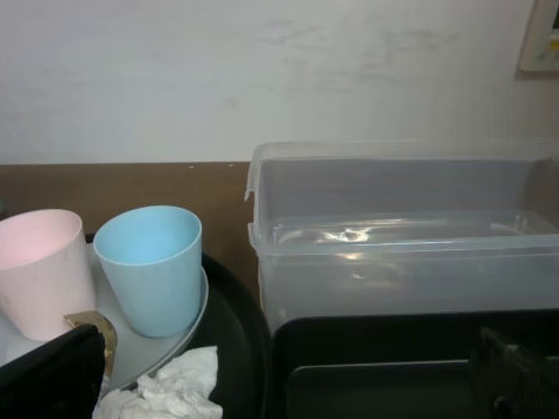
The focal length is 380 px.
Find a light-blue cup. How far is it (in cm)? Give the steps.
Location: (148, 241)
Edge pixels: (146, 207), (149, 335)
Apparent size = sqrt((149 - 146)**2 + (335 - 207)**2) = 128 px
Actual size ~ 10.2 cm
Distance from the camera = focal length * actual size / apparent size = 380 * 10.2 / 128 = 30.3 cm
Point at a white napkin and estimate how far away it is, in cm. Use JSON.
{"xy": [171, 395], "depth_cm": 23.2}
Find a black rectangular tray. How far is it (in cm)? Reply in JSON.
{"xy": [377, 366], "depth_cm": 28.6}
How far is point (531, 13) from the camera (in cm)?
52.5
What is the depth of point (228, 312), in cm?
33.4
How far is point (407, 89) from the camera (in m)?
0.575
